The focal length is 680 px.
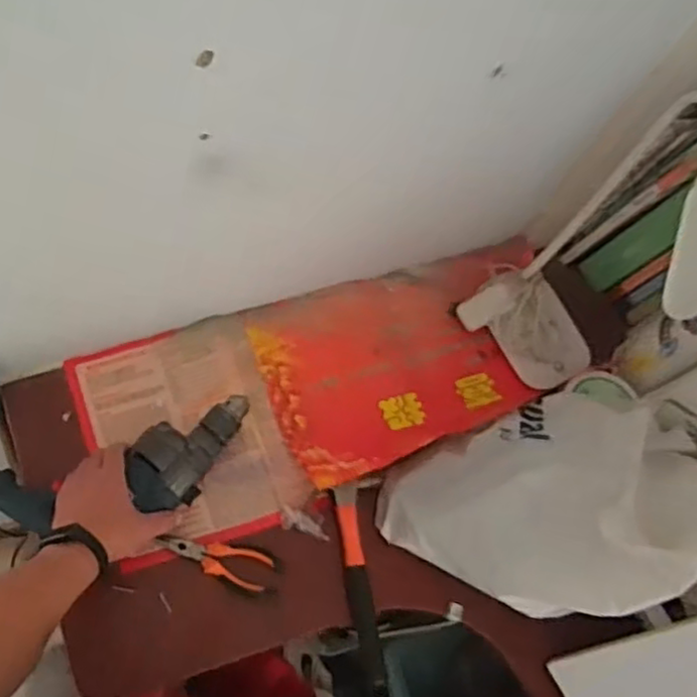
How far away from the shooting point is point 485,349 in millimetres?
977

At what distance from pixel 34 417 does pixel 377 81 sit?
560 mm

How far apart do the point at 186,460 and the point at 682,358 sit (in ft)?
1.889

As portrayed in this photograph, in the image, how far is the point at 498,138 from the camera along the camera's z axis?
2.868ft

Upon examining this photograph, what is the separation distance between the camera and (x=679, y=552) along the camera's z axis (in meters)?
0.640

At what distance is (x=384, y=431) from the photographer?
0.886m

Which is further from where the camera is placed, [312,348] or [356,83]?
[312,348]

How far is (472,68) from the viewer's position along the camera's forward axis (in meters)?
0.826

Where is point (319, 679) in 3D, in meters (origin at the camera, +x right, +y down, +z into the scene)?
(-0.060, 0.628, 1.247)

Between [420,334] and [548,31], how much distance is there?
362mm

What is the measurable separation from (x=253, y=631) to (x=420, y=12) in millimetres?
698

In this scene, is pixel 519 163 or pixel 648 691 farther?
pixel 519 163

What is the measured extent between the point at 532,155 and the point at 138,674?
0.743 m

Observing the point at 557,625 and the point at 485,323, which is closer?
the point at 557,625

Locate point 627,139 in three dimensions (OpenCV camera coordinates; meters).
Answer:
(0.291, -0.222, 0.874)

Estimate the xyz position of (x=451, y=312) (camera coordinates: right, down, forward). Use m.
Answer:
(0.123, -0.041, 0.968)

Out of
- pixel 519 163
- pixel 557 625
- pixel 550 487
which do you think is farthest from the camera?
pixel 519 163

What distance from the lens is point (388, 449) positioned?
2.842 feet

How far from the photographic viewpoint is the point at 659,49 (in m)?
0.785

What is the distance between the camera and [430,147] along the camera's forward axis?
87.9 centimetres

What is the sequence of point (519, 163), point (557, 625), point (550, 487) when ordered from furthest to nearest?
1. point (519, 163)
2. point (557, 625)
3. point (550, 487)

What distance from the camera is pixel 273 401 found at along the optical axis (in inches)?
33.98

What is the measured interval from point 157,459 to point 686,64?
664 millimetres
